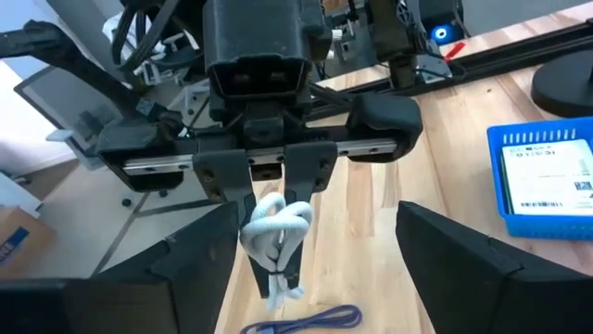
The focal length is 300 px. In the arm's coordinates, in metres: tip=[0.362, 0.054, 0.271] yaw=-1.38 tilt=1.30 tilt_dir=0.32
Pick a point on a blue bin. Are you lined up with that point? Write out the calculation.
Blue bin: at (548, 131)
Where the gripper would land, going straight down: below the image
Offset right in the image ≈ 0.235 m
Offset up in the image ≈ 0.255 m
Image right, in the arm's axes = (cos(yaw), sin(yaw)) = (cos(-1.38), sin(-1.38)) = (0.190, -0.982)
Image up, in the arm's axes = (-sin(yaw), cos(yaw)) = (0.982, 0.190)
Move = offset right × image right + offset up × image up = 0.235 × (0.190, -0.982) + 0.255 × (0.982, 0.190) = (0.295, -0.182) m
Target = tip + move = (0.362, 0.054) + (0.295, -0.182) = (0.657, -0.128) m
Distance to move = √(0.295² + (-0.182)²) = 0.347 m
Lined up (within 0.02 m)? 0.347 ≥ 0.02, so no
